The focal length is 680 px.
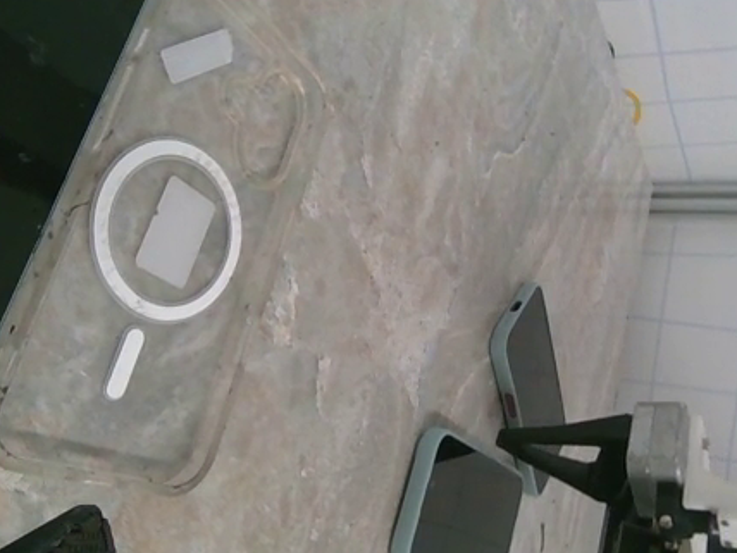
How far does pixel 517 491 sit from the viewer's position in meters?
0.439

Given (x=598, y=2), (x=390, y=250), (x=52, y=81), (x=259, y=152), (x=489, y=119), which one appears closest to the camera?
(x=52, y=81)

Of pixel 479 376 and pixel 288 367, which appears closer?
pixel 288 367

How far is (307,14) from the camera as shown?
25.9cm

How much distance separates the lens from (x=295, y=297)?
0.262 meters

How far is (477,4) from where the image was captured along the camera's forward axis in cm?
37.2

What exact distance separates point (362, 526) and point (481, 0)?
0.284 meters

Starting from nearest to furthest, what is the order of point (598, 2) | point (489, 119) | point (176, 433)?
point (176, 433) → point (489, 119) → point (598, 2)

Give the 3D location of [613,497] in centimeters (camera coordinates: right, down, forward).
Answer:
(14.1, 12.6, 37.2)

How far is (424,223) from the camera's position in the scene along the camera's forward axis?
0.338 m

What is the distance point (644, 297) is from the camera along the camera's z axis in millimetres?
787

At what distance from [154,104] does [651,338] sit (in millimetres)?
694

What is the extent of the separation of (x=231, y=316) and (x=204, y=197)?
4.2 cm

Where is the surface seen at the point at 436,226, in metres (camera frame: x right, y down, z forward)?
(0.035, -0.025, 0.349)

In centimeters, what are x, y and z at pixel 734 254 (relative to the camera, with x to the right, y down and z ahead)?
(42.4, -2.6, 75.3)

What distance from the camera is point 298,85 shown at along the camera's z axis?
257mm

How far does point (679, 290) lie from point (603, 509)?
0.898 feet

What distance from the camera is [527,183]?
0.448 metres

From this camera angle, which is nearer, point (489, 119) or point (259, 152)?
point (259, 152)

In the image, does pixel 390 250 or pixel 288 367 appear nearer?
pixel 288 367

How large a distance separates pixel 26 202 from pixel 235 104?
0.084 meters

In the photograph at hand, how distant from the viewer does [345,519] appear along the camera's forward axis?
0.976ft

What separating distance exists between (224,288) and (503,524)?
0.281 m
